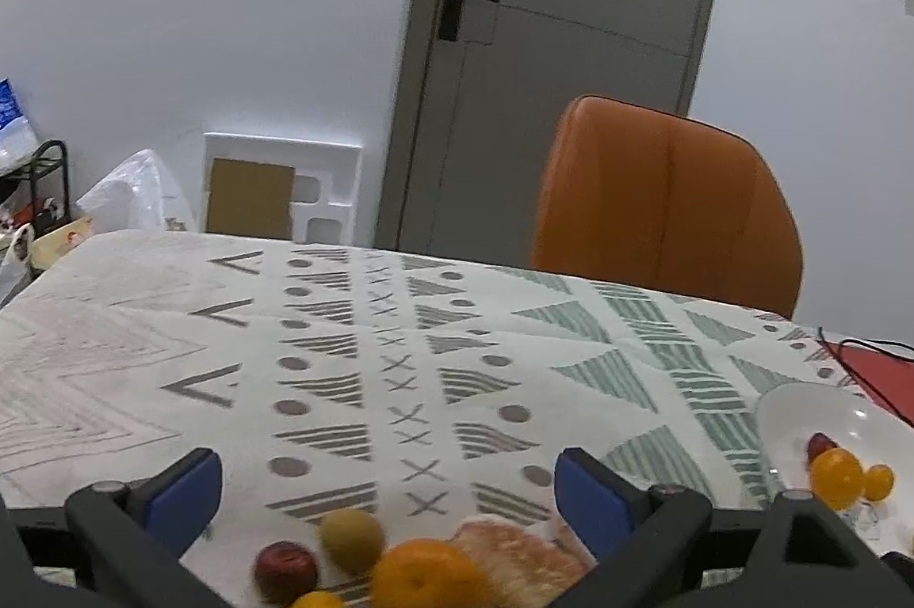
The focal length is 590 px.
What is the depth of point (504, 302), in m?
0.463
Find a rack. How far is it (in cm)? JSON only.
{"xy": [47, 161], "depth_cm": 155.0}
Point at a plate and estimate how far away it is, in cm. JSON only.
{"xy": [791, 415], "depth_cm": 32.8}
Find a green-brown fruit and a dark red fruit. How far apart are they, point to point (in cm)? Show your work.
Green-brown fruit: at (350, 536), depth ≈ 22.2 cm
Dark red fruit: at (284, 571), depth ≈ 20.3 cm
Gap across the image ≈ 2.5 cm
Depth gap = 22.2 − 20.3 = 1.9 cm
Total distance = √(gap across the image² + depth gap²) = √(2.5² + 1.9²) = 3.1 cm
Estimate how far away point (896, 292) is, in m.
0.798
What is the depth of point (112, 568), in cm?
6.9
